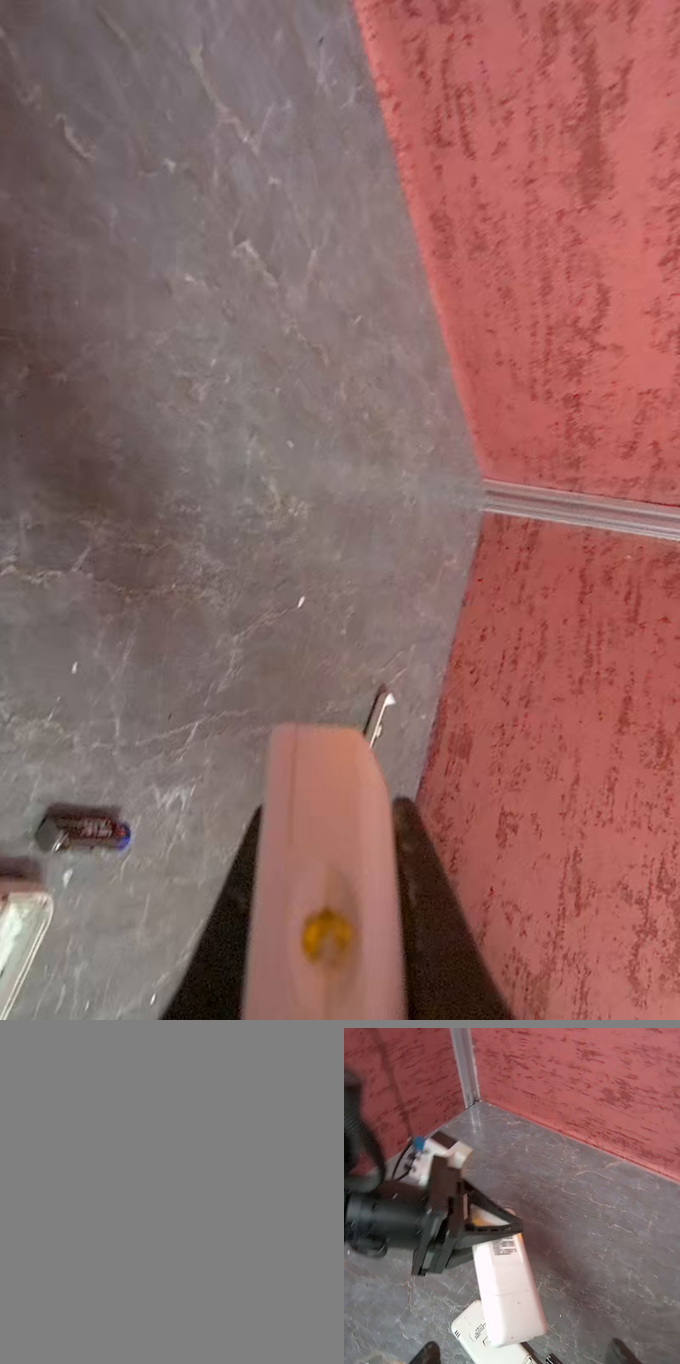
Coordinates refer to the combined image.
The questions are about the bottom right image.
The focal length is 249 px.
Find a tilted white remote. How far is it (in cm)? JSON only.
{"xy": [509, 1289], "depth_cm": 21.8}
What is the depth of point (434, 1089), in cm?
66.6
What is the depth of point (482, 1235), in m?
0.219
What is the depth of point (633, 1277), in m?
0.378
